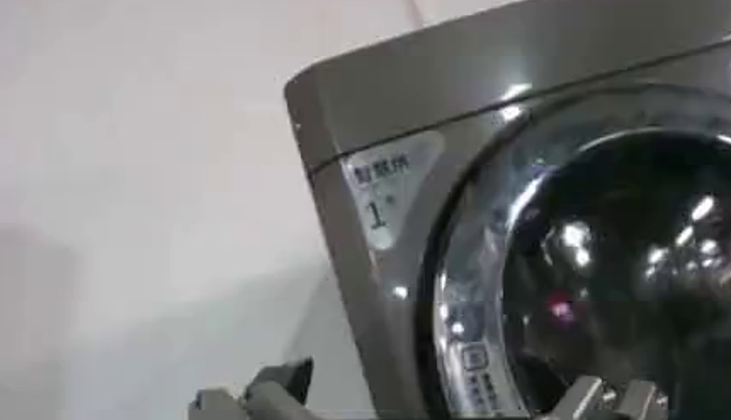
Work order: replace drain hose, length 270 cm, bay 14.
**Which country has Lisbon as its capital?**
Portugal

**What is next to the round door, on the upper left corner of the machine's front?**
A pale, roughly triangular label

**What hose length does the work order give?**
The work order gives a hose length of 270 cm.

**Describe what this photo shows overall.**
A grey front-loading appliance that looks like a washing machine stands tilted in the view against a pale, plain background. Its round dark glass door has a shiny rim and reflects several bright lights. Parts of a gripper show along the bottom edge.

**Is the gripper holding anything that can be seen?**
Nothing that can be seen

**Is the door at (684, 329) further away from the camera than pixel (106, 121)?**
No.

**What depth would a depth sensor at the camera report for pixel (376, 283)? Use meters. Round it.**
0.6 meters.

